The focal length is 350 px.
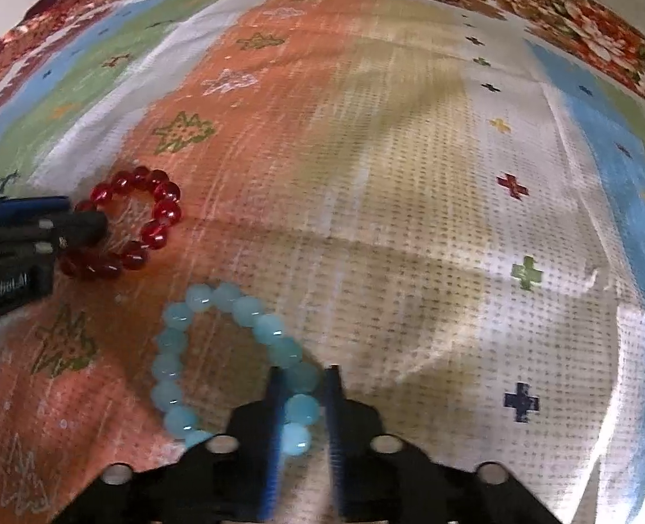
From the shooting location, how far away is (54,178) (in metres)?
0.167

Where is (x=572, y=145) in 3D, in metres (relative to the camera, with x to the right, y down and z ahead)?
(0.185, -0.092, 0.197)

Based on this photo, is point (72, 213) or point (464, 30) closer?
point (72, 213)

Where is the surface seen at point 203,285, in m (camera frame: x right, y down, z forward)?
(-0.048, 0.009, 0.133)

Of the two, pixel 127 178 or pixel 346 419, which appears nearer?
pixel 346 419

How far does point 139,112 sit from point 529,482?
295 mm

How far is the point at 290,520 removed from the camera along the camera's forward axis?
89mm

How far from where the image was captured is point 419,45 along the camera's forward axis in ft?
0.840

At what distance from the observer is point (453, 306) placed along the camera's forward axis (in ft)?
0.421

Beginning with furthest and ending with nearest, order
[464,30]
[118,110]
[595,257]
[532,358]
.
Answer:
[464,30]
[118,110]
[595,257]
[532,358]

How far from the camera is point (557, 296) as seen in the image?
0.130 metres

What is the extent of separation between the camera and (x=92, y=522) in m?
0.041

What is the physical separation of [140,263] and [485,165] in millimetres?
181

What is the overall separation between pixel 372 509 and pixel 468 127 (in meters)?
0.205

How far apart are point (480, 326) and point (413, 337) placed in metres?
0.029

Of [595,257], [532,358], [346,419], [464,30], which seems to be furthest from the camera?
[464,30]

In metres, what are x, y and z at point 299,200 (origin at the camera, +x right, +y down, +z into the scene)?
(-0.010, -0.028, 0.155)

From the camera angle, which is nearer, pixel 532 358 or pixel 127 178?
pixel 532 358

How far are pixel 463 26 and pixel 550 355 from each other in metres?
0.371

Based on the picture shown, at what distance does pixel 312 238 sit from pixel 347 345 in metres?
0.047

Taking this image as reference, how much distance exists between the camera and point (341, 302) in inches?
5.08

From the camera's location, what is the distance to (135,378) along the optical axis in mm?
112

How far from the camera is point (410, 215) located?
0.151 m
